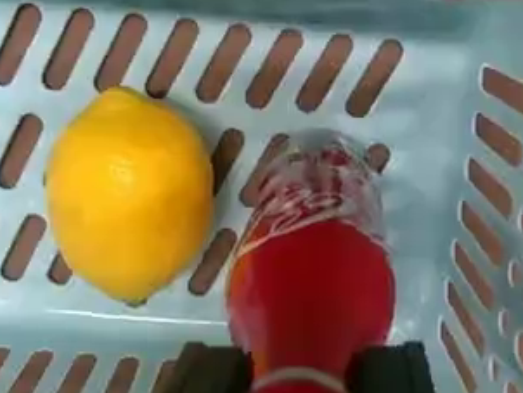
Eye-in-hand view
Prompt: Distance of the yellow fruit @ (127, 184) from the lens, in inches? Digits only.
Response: 9.7

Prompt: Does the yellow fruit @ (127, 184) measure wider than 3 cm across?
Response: Yes

